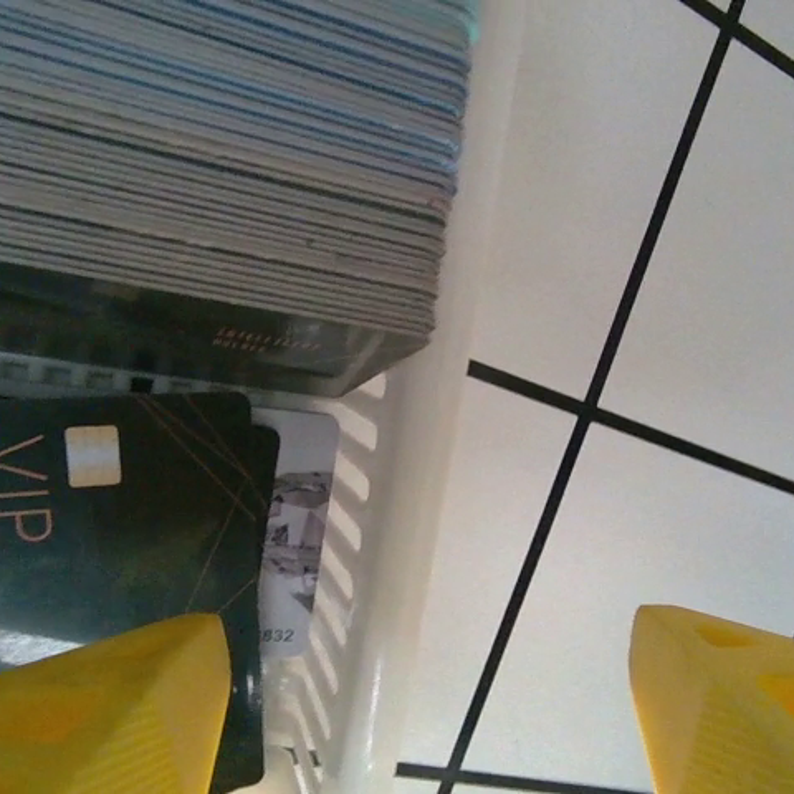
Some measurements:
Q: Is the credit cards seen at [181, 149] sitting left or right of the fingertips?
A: left
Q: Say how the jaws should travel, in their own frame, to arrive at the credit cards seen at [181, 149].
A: left 2.8 cm, up 6.5 cm, forward 1.1 cm
